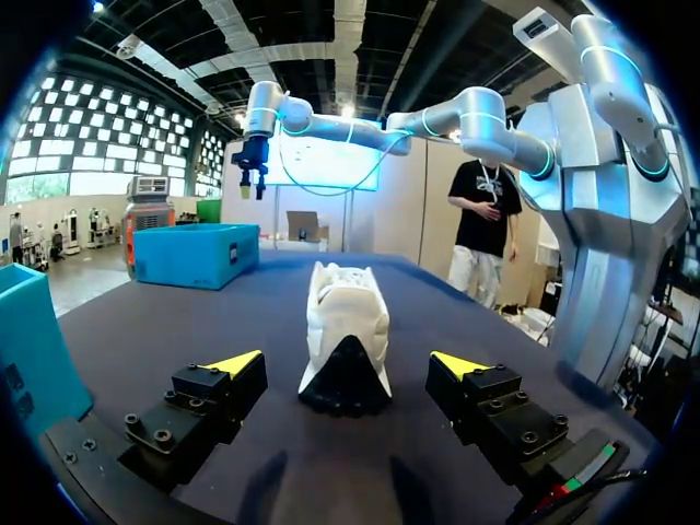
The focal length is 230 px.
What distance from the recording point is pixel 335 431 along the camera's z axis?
0.545 ft

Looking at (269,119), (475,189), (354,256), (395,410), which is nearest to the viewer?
(395,410)

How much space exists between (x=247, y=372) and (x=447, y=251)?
2.468 meters

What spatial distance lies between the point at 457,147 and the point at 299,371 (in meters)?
2.604

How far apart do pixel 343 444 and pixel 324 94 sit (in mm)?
6323

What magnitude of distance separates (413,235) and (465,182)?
937 mm

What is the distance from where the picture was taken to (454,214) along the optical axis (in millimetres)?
2211

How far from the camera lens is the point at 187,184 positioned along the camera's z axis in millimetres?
5182

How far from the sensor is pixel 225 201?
234.7 cm

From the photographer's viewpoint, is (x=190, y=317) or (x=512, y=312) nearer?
(x=190, y=317)

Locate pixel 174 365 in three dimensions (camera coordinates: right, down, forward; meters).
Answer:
(-0.213, 0.121, 0.206)

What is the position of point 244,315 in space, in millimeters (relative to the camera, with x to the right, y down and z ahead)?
(-184, 85, 377)

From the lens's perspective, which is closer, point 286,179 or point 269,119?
point 269,119

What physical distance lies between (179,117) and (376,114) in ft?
18.681

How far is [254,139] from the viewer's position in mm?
550

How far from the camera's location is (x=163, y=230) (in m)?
0.555

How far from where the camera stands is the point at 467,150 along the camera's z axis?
456mm

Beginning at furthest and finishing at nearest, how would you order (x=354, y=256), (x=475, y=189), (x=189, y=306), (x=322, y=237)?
(x=322, y=237), (x=475, y=189), (x=354, y=256), (x=189, y=306)

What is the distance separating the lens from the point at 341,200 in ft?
7.086

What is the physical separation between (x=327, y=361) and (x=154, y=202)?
11.141 feet

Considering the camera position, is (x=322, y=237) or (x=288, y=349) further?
(x=322, y=237)

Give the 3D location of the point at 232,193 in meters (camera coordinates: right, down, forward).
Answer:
(-1.324, -0.855, 2.322)

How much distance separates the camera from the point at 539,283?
83.82 inches
